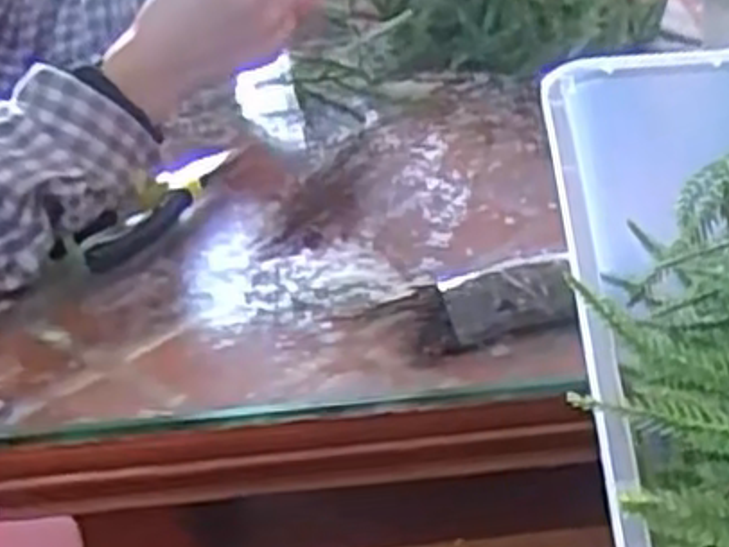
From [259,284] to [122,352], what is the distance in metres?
0.084

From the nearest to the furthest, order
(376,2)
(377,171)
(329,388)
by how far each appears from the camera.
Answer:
(329,388)
(377,171)
(376,2)

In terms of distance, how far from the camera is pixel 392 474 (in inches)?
23.41

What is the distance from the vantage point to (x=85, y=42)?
98.9 cm

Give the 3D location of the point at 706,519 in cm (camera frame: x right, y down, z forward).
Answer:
(9.2, 6.6, 30.9)

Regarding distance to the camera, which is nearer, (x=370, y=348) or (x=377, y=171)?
(x=370, y=348)

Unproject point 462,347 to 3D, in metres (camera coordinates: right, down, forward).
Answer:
(0.049, 0.037, 0.586)

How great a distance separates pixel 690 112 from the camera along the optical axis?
505 mm

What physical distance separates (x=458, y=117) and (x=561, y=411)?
327 mm

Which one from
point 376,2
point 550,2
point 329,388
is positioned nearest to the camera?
point 329,388

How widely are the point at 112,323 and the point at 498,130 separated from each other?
30.8 centimetres

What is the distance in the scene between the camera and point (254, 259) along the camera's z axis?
68.3 centimetres

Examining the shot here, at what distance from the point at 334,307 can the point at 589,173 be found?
167 mm

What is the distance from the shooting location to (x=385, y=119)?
2.799 ft

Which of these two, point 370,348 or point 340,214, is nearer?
point 370,348

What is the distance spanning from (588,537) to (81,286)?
1.072 ft

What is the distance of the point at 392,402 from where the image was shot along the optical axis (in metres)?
0.558

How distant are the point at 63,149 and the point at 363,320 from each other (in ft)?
0.649

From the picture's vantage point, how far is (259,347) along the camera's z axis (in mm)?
602

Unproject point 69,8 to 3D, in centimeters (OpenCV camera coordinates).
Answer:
(-23.6, -21.2, 97.3)

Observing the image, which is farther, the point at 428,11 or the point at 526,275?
the point at 428,11

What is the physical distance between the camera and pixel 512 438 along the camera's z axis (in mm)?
579

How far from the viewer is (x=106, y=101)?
27.23 inches
